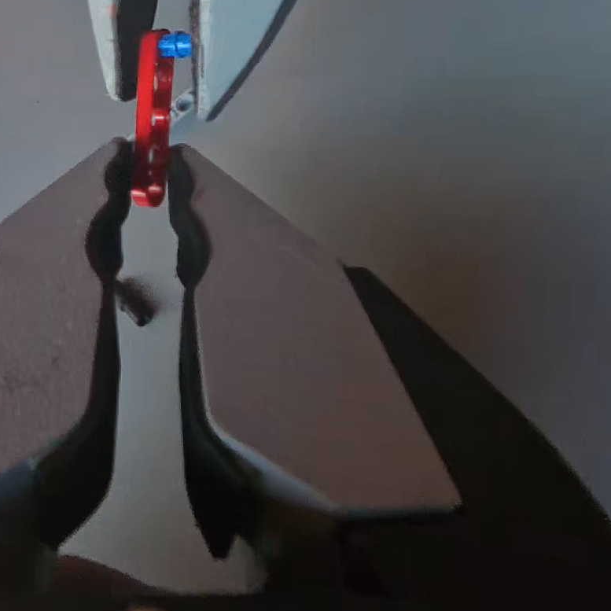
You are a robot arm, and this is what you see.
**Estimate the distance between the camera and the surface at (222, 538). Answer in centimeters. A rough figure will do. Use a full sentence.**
As far as I can tell, the surface at (222, 538) is 15 centimetres from the camera.

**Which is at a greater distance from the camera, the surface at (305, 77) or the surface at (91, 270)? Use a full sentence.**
Of the surface at (305, 77) and the surface at (91, 270), the one with the larger depth is the surface at (305, 77).

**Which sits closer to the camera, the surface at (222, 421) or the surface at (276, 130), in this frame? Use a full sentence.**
The surface at (222, 421) and the surface at (276, 130) differ in depth, and the closer of them is the surface at (222, 421).

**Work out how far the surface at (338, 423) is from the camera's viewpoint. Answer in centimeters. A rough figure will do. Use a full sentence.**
The camera's distance to the surface at (338, 423) comes out to 8 centimetres.

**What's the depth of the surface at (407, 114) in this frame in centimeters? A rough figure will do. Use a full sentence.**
Seen from the camera, the surface at (407, 114) lies at a depth of 18 centimetres.

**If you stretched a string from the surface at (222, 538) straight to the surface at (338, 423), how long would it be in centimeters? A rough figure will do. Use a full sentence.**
The real-world distance between the surface at (222, 538) and the surface at (338, 423) is approximately 9 centimetres.

